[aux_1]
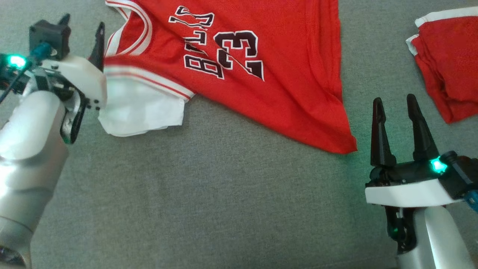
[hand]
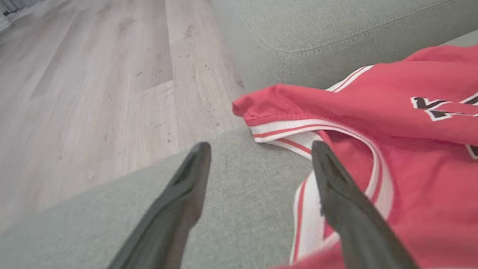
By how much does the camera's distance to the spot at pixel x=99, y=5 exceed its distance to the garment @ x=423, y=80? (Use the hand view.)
~70.8in.
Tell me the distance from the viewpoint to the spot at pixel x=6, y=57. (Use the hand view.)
~71.2in.
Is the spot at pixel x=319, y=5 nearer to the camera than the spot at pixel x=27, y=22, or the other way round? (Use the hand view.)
The spot at pixel x=319, y=5.
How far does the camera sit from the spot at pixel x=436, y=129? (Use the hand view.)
~5.8in.
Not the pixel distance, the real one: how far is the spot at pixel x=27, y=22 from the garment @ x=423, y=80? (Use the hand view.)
~118.7in.
